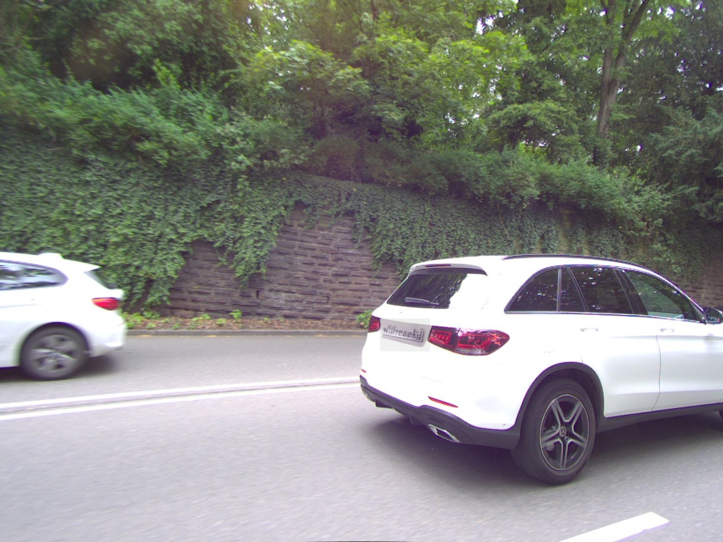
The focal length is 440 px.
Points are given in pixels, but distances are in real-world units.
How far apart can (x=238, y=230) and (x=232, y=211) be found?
44cm

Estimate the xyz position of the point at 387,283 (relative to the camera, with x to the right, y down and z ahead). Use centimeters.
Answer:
(16, 8, 284)

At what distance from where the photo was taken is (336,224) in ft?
38.8

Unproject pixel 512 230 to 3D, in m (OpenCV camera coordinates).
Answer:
(4.72, -1.21, 13.86)

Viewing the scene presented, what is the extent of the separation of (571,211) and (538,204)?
56.7 inches

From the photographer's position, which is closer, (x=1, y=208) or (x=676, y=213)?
(x=1, y=208)

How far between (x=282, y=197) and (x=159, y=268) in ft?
10.7

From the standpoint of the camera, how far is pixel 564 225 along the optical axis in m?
14.8

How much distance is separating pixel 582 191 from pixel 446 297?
1351 cm

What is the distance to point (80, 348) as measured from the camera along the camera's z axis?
551 cm

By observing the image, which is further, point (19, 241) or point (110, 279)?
point (19, 241)

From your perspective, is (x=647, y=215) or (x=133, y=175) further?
(x=647, y=215)

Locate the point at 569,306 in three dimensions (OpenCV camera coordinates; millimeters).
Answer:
(1576, 259, 3362)

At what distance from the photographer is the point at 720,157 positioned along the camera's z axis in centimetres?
1469

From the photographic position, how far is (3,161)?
28.8 feet

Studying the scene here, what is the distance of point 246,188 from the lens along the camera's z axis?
1078cm

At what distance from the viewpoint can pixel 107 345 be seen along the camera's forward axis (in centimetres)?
561

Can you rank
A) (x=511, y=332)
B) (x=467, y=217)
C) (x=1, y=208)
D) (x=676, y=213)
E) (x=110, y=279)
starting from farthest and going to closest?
(x=676, y=213)
(x=467, y=217)
(x=1, y=208)
(x=110, y=279)
(x=511, y=332)

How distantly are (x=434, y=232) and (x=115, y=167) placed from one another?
8.06 meters

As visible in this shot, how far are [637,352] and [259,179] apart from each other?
9132 millimetres

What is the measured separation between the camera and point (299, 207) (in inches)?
452

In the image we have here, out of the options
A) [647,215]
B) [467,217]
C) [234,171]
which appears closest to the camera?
[234,171]

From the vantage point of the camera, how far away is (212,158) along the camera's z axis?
10650mm
